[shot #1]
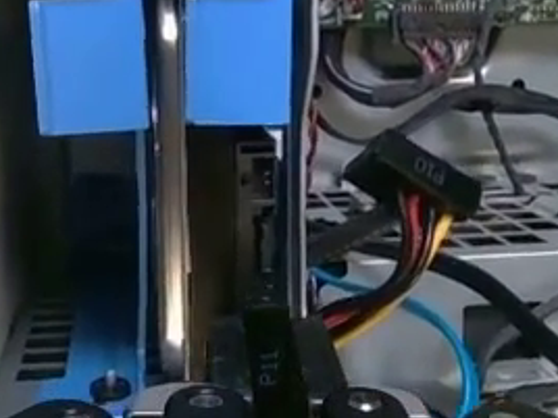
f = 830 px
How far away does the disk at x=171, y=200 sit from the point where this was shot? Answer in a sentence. The camera sees the disk at x=171, y=200 at a depth of 171 mm.
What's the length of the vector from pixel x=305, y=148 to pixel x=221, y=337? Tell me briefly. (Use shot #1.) The straight-line distance between pixel x=305, y=148 and pixel x=221, y=337 is 43 mm.
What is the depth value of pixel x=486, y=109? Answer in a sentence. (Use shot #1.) Relative to the camera, pixel x=486, y=109 sits at a depth of 310 mm.
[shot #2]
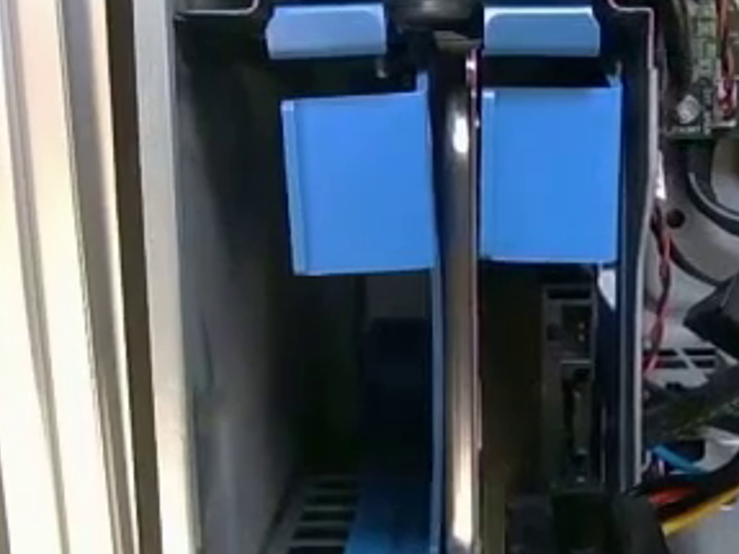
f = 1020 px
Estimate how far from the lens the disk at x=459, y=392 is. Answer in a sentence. Along the camera's viewing axis, the disk at x=459, y=392 is 155 mm out.
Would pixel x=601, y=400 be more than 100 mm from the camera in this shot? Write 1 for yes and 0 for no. 1
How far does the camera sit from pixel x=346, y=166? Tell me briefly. Pixel x=346, y=166 appears at a camera distance of 152 mm.
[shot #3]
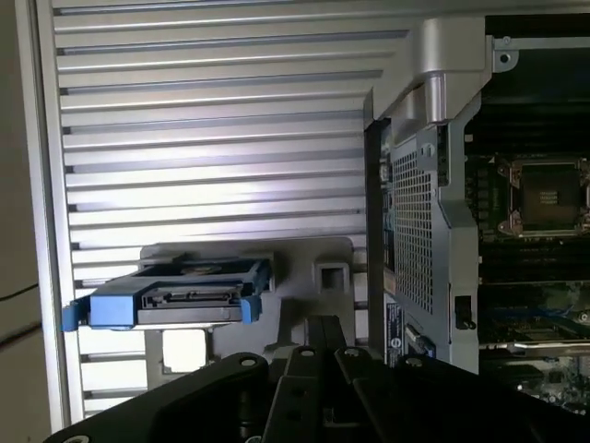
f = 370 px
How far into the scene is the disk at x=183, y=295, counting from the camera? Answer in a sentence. The disk at x=183, y=295 lies at roughly 227 mm from the camera.
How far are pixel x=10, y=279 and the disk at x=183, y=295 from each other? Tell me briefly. Pixel x=10, y=279 and the disk at x=183, y=295 are 1283 mm apart.
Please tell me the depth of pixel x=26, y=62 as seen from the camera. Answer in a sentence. Seen from the camera, pixel x=26, y=62 lies at a depth of 369 mm.
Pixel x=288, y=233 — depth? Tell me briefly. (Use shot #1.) The scene depth at pixel x=288, y=233 is 173 mm.
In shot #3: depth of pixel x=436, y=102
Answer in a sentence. Seen from the camera, pixel x=436, y=102 lies at a depth of 211 mm.
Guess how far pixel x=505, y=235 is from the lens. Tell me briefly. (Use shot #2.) The distance between the lens and pixel x=505, y=235 is 151 mm.
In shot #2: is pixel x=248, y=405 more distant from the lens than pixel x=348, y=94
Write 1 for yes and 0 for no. 1
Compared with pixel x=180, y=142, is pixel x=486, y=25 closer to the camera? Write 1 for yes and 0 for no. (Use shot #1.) 0
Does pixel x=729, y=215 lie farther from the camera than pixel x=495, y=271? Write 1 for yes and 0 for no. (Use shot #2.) 1
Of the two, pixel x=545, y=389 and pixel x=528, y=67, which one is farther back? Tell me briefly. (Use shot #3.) For pixel x=545, y=389 versus pixel x=528, y=67, the deeper object is pixel x=545, y=389.
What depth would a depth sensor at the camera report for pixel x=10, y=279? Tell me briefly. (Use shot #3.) The z-distance from the camera to pixel x=10, y=279 is 1172 mm.
